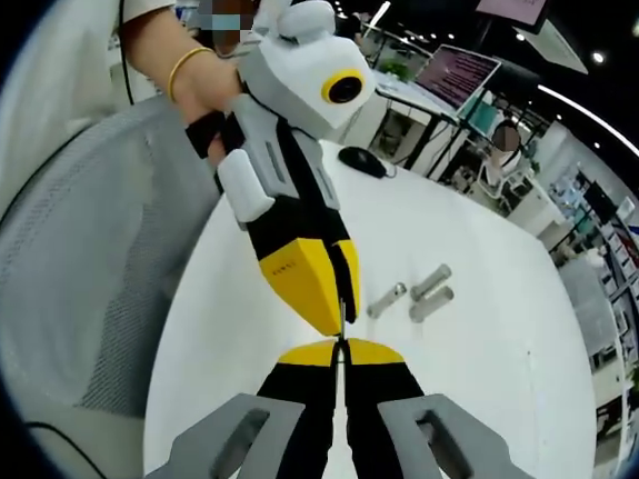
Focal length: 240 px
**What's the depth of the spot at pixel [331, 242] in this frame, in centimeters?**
14.0 cm

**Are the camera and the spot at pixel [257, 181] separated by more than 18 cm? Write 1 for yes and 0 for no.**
0

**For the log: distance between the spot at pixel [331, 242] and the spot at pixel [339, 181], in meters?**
0.309 m

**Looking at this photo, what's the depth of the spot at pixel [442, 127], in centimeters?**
165.6 cm

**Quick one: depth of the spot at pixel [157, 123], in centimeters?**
18.6 cm

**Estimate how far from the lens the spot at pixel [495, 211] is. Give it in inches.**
104.9 in

